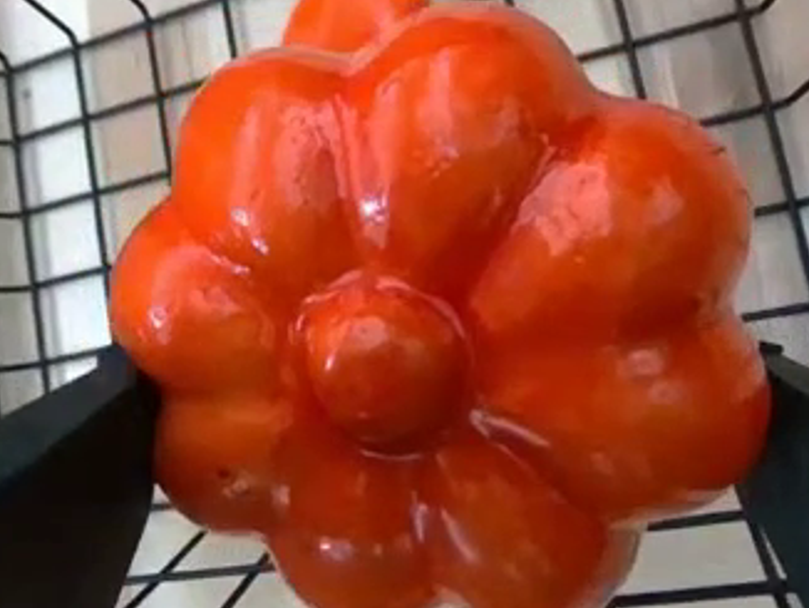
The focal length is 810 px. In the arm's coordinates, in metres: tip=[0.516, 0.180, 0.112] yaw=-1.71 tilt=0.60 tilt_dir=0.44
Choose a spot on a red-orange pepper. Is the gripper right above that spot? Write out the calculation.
Red-orange pepper: at (430, 308)
Spot straight below the gripper: (451, 384)
Gap right in the image ≈ 0.005 m (measured parallel to the ground, though from here the point appears left of the landing spot)
Gap up in the image ≈ 0.009 m
Image right, in the arm's axes = (cos(yaw), sin(yaw)) = (cos(-1.71), sin(-1.71)) = (-0.139, -0.990)
Image up, in the arm's axes = (-sin(yaw), cos(yaw)) = (0.990, -0.139)
Move = gap right · image right + gap up · image up = 0.005 · (-0.139, -0.990) + 0.009 · (0.990, -0.139) = (0.008, -0.006) m
New position = tip + move = (0.516, 0.180) + (0.008, -0.006) = (0.524, 0.174) m
Length of the move = √(0.008² + (-0.006)²) = 0.010 m
Lined up (within 0.02 m)? 0.010 < 0.02, so yes
